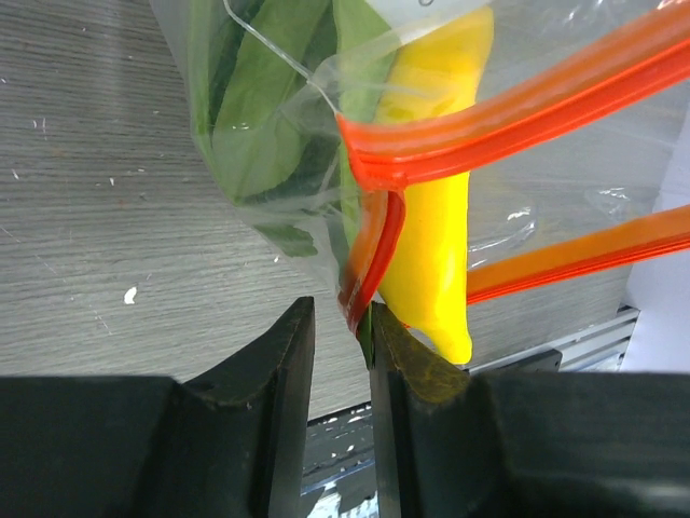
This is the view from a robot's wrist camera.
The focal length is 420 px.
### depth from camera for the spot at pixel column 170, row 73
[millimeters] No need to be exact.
188 mm

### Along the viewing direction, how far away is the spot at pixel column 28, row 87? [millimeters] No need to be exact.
163 mm

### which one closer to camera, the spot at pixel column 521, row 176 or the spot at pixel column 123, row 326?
the spot at pixel column 123, row 326

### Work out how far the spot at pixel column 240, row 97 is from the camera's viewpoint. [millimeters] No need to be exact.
195 mm

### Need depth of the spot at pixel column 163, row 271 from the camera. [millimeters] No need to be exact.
215 mm

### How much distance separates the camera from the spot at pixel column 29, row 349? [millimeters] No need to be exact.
193 mm

